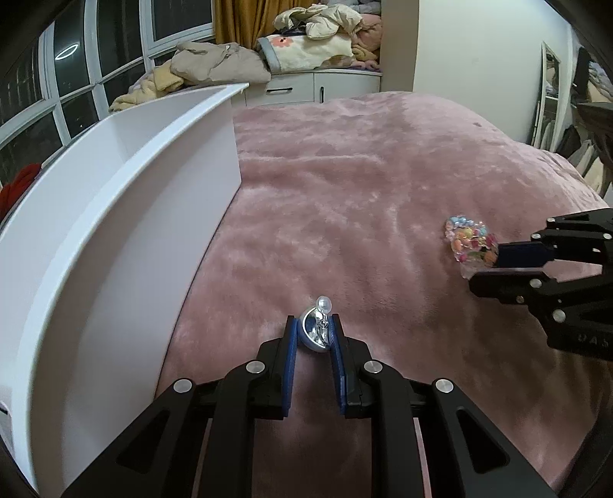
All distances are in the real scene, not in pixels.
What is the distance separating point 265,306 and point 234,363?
3.9 centimetres

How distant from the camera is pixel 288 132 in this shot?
25.7 cm

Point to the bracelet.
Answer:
(469, 243)

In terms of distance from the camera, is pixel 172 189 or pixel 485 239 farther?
pixel 485 239

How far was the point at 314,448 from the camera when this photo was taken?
89 mm

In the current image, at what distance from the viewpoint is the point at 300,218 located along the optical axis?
0.600 feet

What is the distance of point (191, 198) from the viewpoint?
5.07 inches

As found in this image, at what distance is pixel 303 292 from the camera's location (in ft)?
0.479

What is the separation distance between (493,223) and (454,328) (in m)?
0.115

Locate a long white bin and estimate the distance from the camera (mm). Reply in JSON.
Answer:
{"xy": [115, 215], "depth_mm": 67}

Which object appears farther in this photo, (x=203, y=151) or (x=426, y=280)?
(x=426, y=280)

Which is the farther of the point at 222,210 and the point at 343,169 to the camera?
the point at 343,169

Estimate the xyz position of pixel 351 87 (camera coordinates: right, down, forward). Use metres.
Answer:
(0.222, -0.929, 0.972)

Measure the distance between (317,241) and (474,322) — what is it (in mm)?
129

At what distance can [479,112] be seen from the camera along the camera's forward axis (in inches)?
31.35

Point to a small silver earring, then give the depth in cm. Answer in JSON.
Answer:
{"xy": [317, 333], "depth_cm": 11.4}

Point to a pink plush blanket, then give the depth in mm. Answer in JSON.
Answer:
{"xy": [383, 199], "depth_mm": 202}

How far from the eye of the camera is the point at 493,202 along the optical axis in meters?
0.174

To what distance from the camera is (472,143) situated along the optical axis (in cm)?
21.1

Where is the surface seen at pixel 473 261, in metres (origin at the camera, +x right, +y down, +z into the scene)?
(0.119, -0.002, 0.140)

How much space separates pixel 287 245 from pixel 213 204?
0.064 metres
